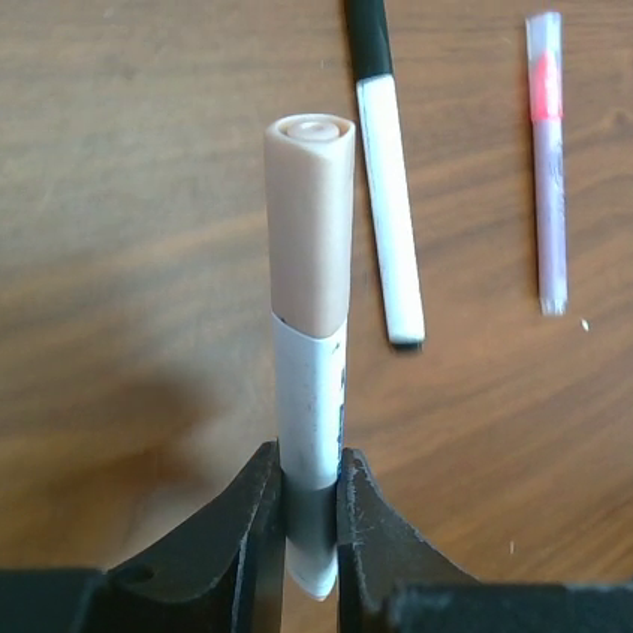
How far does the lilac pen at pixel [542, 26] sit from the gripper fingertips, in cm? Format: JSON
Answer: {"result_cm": 19.4}
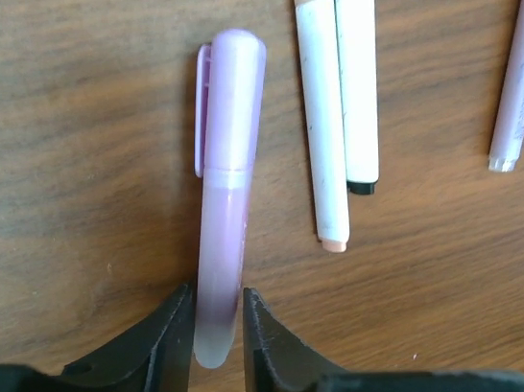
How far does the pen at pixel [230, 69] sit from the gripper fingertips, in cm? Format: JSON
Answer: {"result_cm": 8.3}
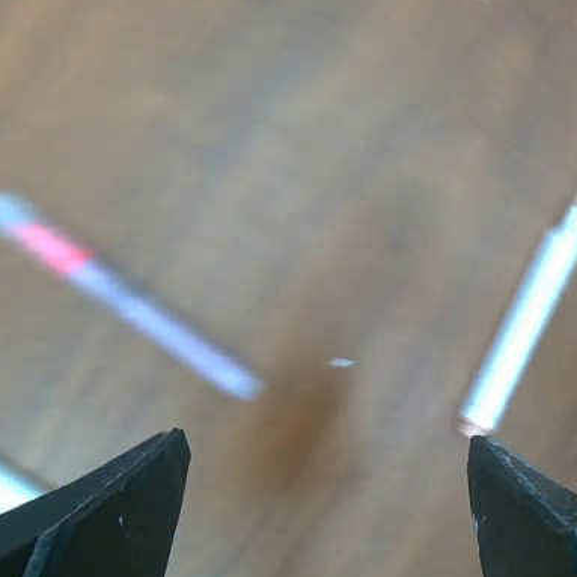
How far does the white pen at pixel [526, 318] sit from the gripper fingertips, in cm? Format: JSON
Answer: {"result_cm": 13.3}
